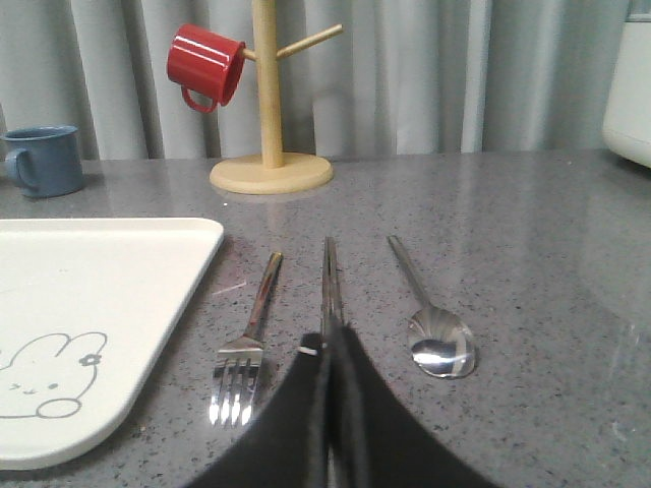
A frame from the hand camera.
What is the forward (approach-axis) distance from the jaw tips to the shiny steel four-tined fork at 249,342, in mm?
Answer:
134
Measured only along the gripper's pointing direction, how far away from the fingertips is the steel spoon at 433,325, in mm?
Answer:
156
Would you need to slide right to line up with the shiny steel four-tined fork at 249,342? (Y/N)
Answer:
N
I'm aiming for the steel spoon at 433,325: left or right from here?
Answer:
right
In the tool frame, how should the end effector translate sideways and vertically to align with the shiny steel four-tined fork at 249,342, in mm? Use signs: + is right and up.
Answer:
(-43, -79)
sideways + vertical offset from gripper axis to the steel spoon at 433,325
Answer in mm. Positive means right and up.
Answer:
(60, -82)
